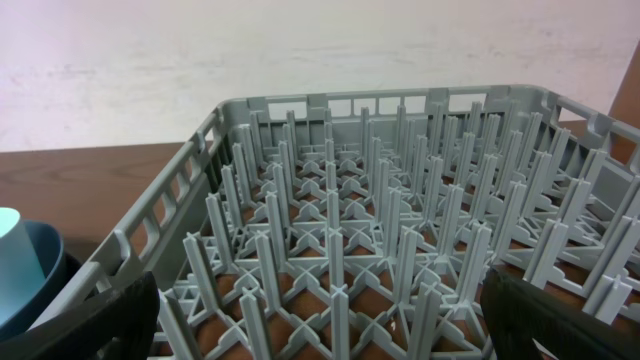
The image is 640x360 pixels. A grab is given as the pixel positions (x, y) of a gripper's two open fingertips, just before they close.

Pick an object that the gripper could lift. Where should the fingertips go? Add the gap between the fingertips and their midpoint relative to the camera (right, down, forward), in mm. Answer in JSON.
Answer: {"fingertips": [[404, 164], [432, 167]], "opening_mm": 34, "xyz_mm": [127, -16, 404]}

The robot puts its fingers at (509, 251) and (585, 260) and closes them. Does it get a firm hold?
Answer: Yes

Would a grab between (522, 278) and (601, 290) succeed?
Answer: No

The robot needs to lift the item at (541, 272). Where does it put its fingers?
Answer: [[510, 246], [584, 266]]

